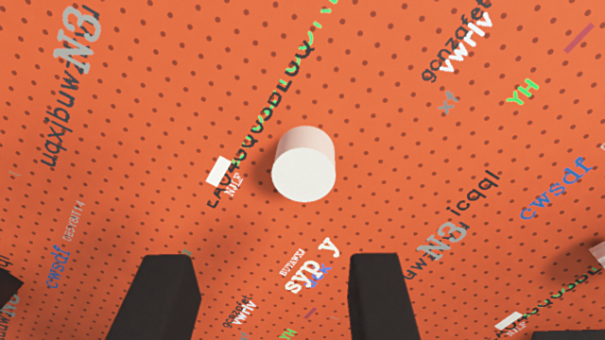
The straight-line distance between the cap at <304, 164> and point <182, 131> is 5.9cm.
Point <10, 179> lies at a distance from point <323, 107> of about 15.8cm.
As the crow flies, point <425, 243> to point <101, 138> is 16.4cm.
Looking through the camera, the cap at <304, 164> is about 14.8cm away.
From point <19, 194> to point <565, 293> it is 29.2cm.
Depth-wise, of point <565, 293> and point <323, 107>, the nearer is point <323, 107>.
